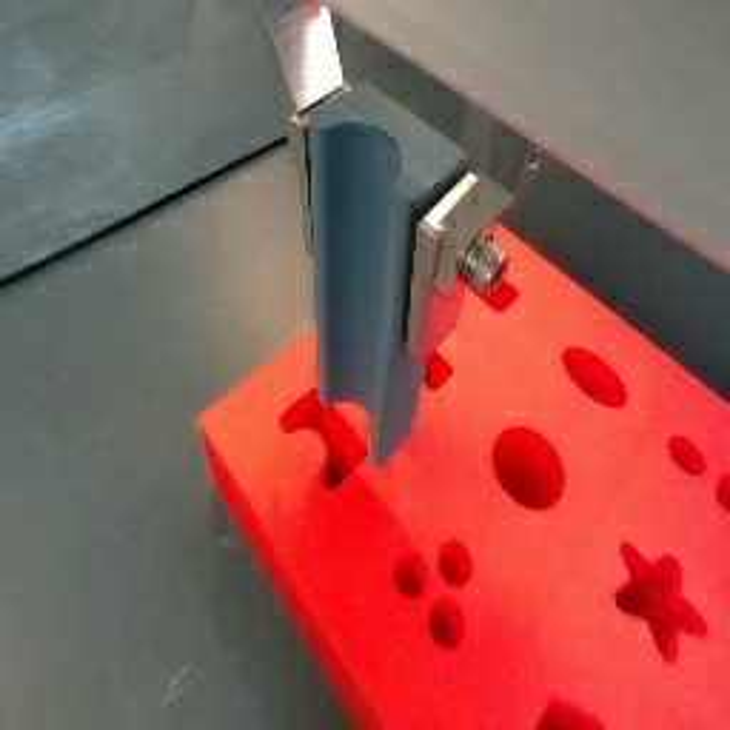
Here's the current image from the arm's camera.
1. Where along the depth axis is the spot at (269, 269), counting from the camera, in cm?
Roughly 35.5 cm.
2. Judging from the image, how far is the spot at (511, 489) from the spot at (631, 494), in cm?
Roughly 5.8 cm.
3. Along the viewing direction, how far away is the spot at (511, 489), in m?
Roughly 0.247 m.
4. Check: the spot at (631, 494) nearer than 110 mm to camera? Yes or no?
No.
